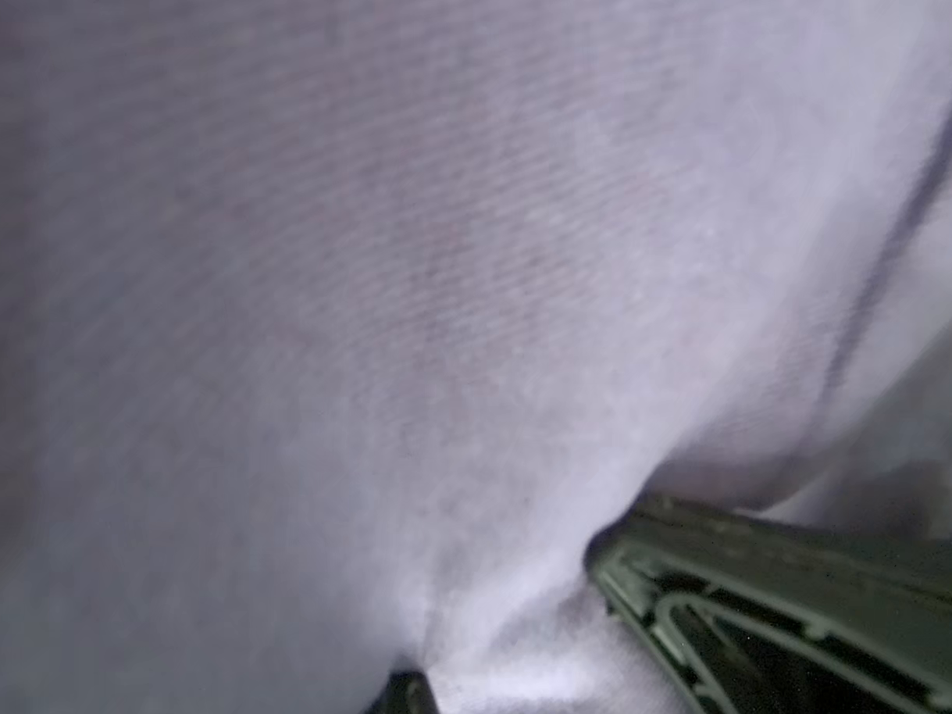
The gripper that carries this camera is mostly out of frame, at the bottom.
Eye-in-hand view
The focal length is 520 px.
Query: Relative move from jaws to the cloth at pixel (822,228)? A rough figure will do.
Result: right by 0.07 m, then up by 0.07 m, then forward by 0.02 m
